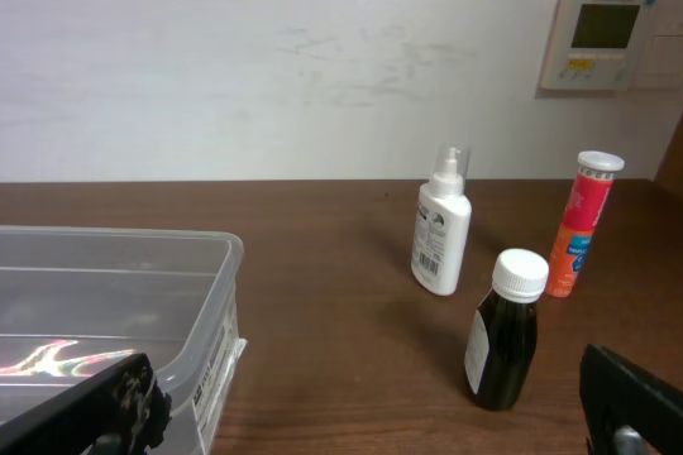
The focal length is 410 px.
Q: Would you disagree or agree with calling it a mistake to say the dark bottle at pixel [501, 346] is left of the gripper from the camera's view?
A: agree
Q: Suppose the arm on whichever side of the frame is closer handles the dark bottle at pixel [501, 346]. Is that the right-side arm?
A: yes
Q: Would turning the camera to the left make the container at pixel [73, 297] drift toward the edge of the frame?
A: no
